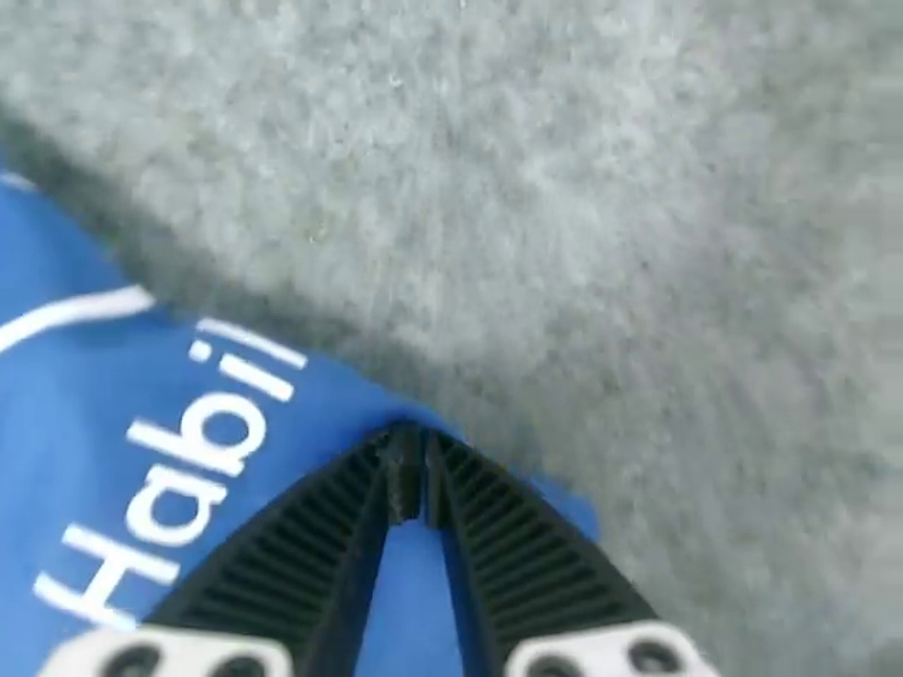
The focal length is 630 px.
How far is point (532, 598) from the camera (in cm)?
8.7
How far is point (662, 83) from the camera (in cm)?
12.3
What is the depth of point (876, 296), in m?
0.139
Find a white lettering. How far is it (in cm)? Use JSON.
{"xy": [170, 478], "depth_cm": 11.8}
